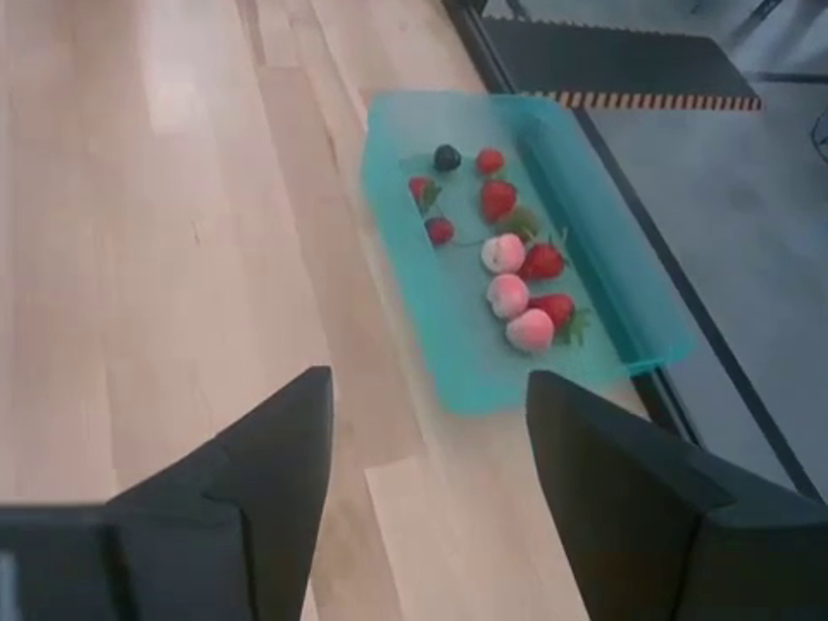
Only counting the approach direction, the produce at x=509, y=294 is forward of the fingertip plane by 31 centimeters.
Measured along the approach axis, the fingertips are short of the red strawberry at x=497, y=190 by 39 centimeters.
To grasp the produce at x=509, y=294, the jaws have to slide right.
Measured left/right from the fingertips, the red strawberry at x=497, y=190 sits 9 centimeters to the right.
